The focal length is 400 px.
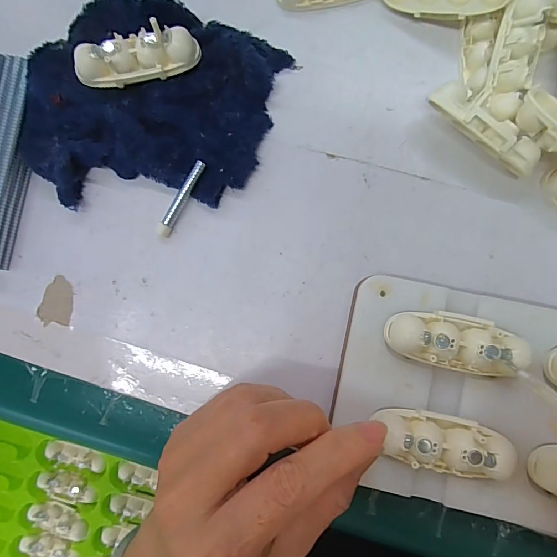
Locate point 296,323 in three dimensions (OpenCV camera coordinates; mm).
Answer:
(10, 24, 214)

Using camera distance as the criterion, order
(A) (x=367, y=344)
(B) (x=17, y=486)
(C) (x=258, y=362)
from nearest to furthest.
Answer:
(A) (x=367, y=344) → (C) (x=258, y=362) → (B) (x=17, y=486)

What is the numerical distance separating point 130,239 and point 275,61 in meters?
0.128

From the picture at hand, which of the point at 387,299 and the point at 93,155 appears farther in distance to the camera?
the point at 93,155

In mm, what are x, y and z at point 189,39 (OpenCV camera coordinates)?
(-47, -125, 208)

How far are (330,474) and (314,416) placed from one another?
0.021m

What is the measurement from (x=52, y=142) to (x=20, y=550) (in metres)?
0.395

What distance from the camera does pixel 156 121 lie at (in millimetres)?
217

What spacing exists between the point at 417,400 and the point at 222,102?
186 mm

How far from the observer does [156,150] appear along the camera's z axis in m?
0.215

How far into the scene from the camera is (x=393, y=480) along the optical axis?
18.6 cm

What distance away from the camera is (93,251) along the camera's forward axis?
22.4 centimetres

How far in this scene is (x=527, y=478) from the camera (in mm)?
181

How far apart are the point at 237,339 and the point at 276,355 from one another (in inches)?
0.89

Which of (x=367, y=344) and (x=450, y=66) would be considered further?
(x=450, y=66)

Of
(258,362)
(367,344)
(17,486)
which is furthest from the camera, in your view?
(17,486)

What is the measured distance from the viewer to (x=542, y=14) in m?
0.188

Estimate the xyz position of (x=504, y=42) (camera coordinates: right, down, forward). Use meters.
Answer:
(0.110, -0.116, 0.195)

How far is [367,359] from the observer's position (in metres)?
0.192

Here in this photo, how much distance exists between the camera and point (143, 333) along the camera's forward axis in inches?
8.54

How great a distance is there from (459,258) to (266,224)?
0.105 metres

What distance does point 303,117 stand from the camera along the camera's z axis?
0.734 feet

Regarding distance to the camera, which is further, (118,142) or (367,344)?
(118,142)
